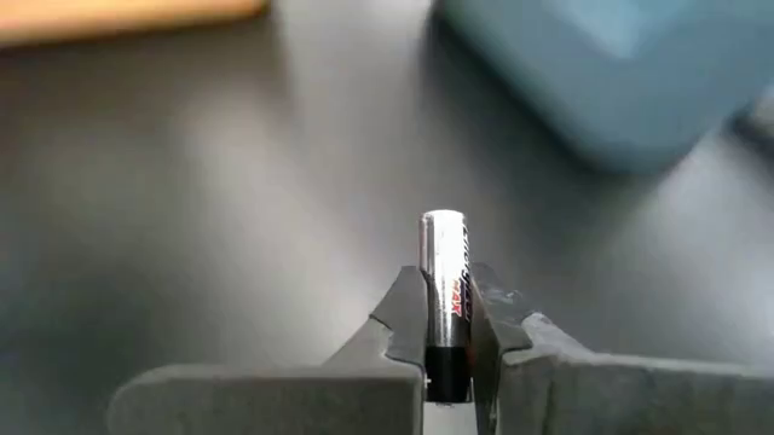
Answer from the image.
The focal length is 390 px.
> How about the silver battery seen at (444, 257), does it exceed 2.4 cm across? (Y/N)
N
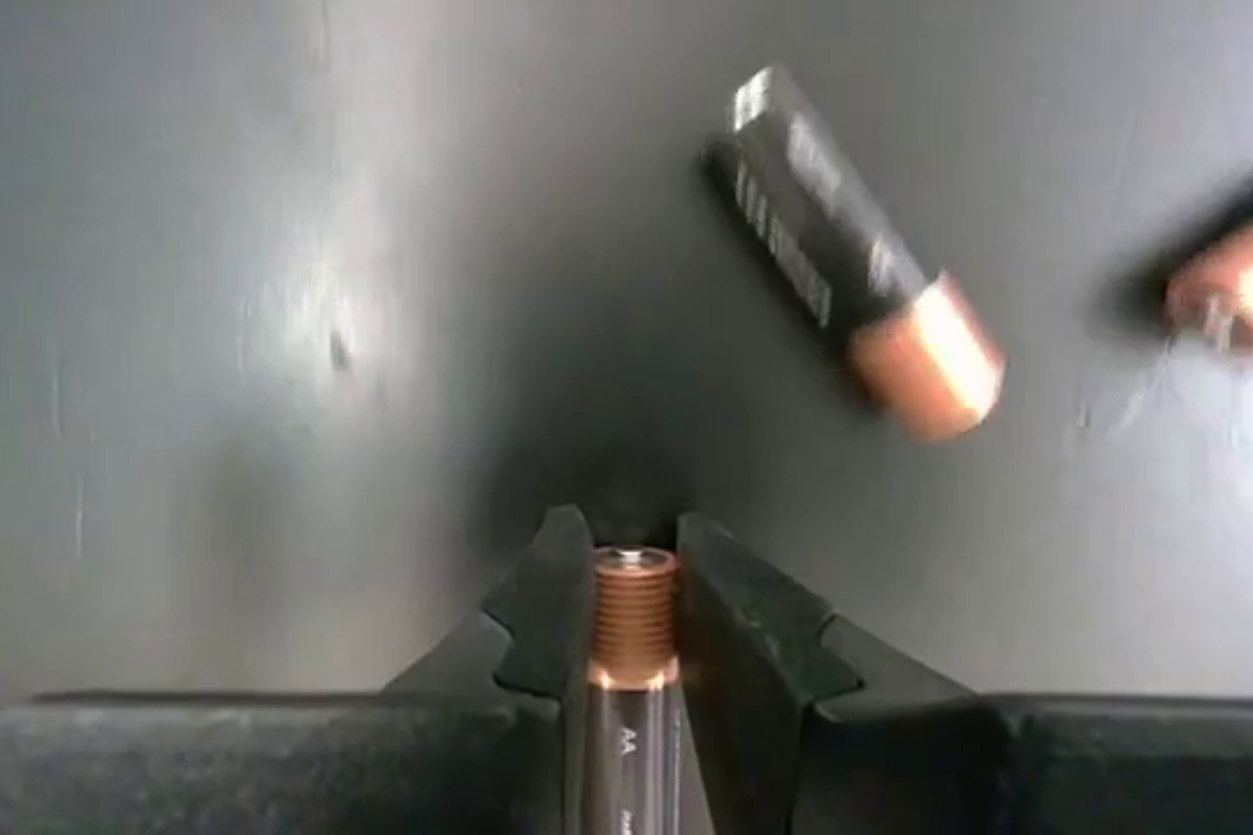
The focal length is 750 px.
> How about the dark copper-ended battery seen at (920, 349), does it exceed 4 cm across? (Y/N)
N
